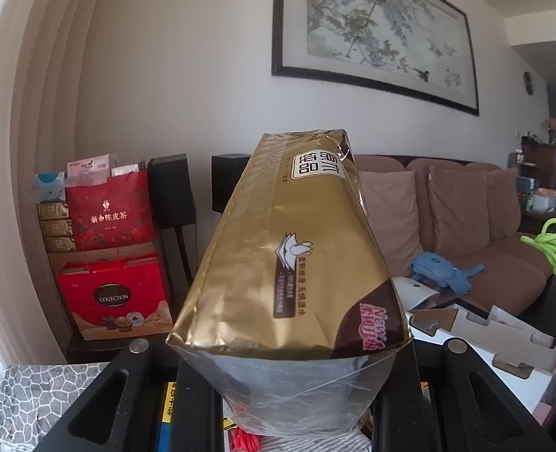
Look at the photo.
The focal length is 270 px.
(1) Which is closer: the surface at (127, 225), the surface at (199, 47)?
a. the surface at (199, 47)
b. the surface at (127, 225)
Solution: b. the surface at (127, 225)
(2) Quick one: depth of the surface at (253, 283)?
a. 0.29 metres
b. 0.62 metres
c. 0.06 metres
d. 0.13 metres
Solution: c. 0.06 metres
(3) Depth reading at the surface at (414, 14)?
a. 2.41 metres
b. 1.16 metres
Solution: b. 1.16 metres
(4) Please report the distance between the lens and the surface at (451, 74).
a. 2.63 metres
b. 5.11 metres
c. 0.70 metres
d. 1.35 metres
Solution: d. 1.35 metres
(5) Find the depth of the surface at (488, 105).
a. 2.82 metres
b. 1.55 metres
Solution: b. 1.55 metres
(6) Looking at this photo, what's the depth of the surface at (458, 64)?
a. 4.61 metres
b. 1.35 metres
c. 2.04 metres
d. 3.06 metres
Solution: b. 1.35 metres
